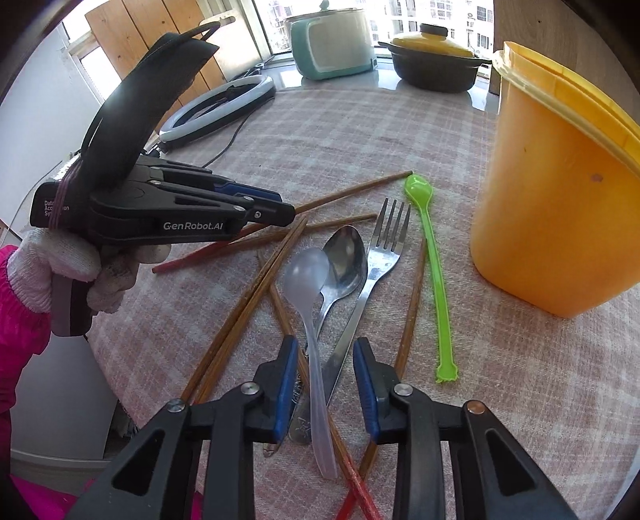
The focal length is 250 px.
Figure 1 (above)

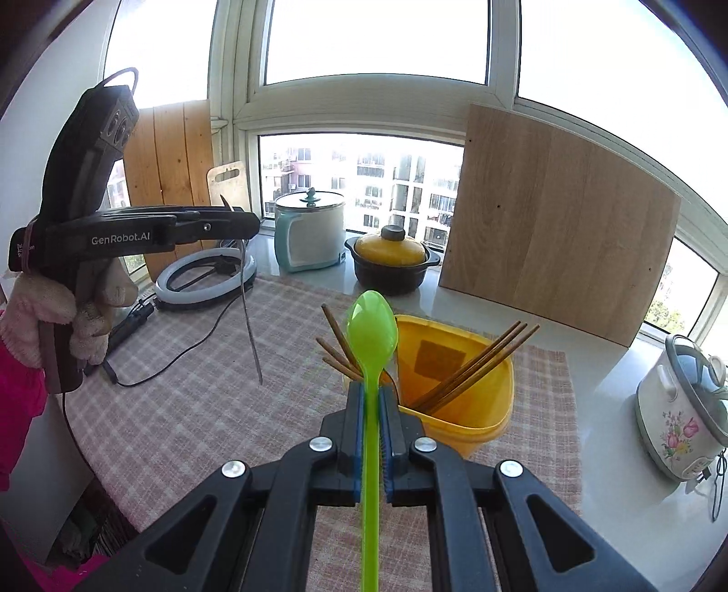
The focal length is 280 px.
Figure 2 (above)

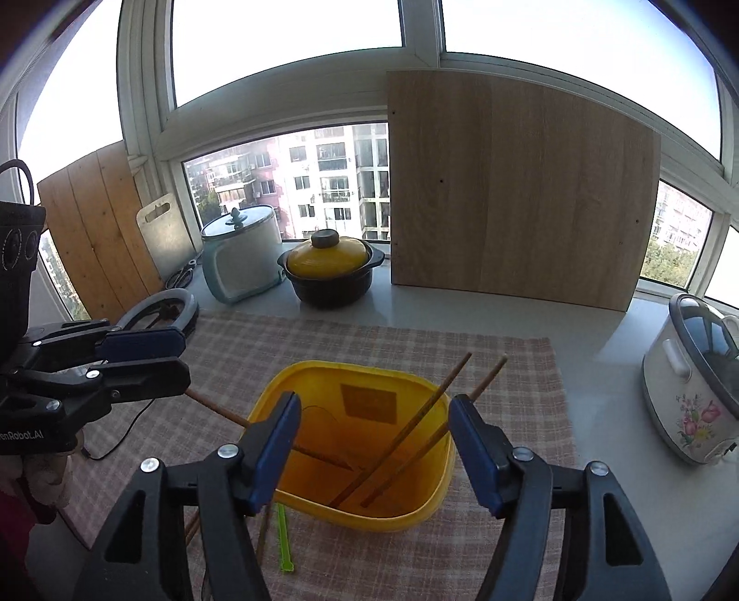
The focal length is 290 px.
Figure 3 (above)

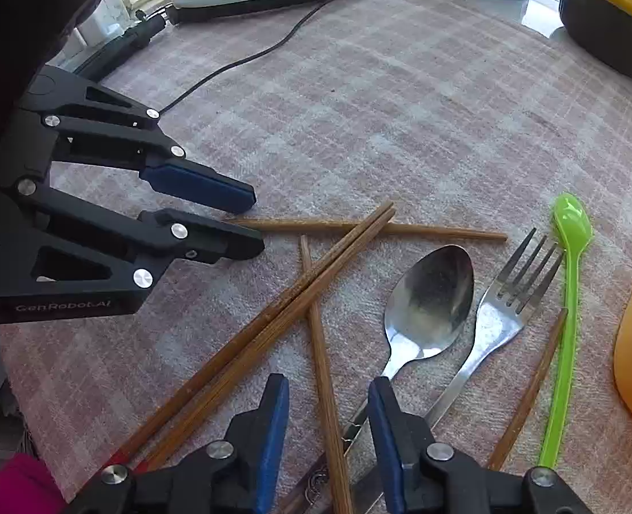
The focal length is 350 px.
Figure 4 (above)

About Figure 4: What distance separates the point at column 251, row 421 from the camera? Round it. 9 cm.
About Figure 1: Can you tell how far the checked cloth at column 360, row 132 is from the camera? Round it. 25 cm.
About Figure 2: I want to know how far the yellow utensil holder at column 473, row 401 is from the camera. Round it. 28 cm.
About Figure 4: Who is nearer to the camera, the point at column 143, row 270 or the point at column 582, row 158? The point at column 143, row 270.
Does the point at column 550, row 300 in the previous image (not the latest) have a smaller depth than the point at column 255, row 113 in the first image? No.
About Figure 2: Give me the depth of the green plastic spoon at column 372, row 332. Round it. 13 cm.
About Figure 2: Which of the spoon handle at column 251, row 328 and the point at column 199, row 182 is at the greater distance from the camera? The point at column 199, row 182.
